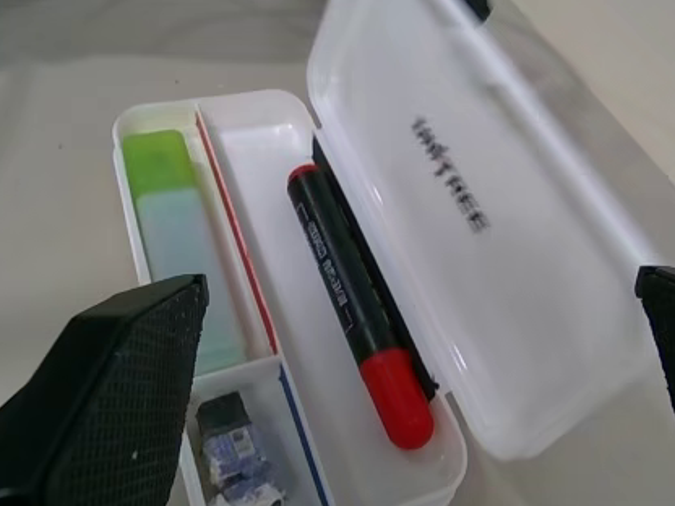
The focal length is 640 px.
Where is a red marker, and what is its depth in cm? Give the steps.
Location: (349, 302)
Edges: (338, 316), (377, 300)
Span in pixels = √((377 - 338)² + (316 - 300)²) = 42 px
Physical span ≈ 1.6 cm
Depth = focal length · physical span / span in pixels = 640 · 1.6 / 42 = 24.4 cm
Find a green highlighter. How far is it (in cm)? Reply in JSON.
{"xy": [171, 213], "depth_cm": 26.7}
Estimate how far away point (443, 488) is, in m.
0.209
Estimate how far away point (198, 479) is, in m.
0.207
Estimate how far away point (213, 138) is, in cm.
30.2
